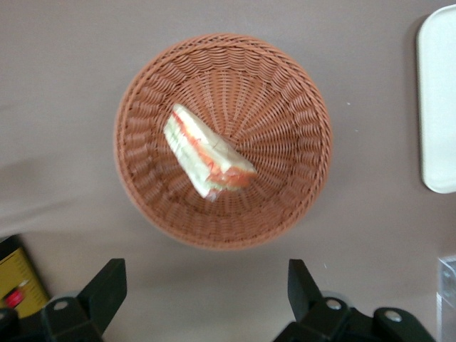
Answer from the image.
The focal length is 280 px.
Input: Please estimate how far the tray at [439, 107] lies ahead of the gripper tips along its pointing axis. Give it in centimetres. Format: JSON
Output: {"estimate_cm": 25.8}
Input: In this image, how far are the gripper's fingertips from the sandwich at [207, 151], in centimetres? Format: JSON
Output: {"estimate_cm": 17.6}
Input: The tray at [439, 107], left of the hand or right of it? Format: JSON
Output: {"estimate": "right"}
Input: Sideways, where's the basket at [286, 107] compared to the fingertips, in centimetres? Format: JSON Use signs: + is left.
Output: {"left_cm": -9.4}
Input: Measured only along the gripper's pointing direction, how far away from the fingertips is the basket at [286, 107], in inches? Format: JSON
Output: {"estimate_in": 10.1}
